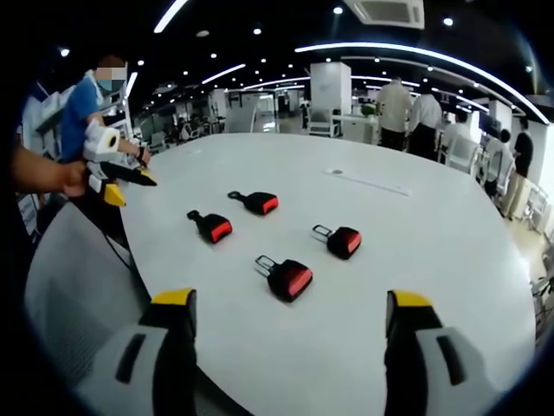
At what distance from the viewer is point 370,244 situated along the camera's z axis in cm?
29.5

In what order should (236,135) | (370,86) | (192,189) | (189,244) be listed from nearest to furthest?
(189,244) → (192,189) → (236,135) → (370,86)

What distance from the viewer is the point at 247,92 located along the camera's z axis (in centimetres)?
546.0

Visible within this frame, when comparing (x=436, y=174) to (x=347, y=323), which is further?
(x=436, y=174)

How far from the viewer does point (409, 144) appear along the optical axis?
1894 mm

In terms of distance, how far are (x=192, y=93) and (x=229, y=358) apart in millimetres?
7425

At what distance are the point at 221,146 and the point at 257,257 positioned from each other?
996 millimetres

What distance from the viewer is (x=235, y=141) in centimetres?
119.4

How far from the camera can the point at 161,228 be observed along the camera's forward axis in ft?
1.212

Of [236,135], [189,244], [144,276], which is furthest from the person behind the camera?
[236,135]

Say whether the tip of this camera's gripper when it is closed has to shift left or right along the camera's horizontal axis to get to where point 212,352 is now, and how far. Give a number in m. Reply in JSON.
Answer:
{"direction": "left", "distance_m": 0.088}

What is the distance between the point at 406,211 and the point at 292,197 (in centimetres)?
28.9

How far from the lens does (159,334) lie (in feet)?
0.177

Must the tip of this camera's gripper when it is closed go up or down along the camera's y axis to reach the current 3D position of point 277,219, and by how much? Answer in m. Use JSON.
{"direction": "up", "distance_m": 0.045}

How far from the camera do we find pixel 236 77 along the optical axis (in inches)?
218.08

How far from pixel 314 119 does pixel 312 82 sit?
2531 mm

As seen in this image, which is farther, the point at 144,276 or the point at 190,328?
the point at 144,276

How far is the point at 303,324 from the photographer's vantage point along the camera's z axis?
0.621ft

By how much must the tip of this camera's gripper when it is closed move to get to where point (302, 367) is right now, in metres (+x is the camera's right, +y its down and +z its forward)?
(0.016, 0.106, 0.016)

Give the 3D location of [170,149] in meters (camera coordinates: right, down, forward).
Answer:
(-1.041, -0.574, 1.385)

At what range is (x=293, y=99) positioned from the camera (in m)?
5.370

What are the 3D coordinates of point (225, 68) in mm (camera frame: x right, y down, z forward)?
(-1916, -4733, 4410)

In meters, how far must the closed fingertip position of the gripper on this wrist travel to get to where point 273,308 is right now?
0.107

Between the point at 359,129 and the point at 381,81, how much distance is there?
12.606ft

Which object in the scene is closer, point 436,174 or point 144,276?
point 144,276

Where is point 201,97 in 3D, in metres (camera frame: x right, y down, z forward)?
(-3.055, -4.234, 5.303)

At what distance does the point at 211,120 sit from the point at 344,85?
14.118 ft
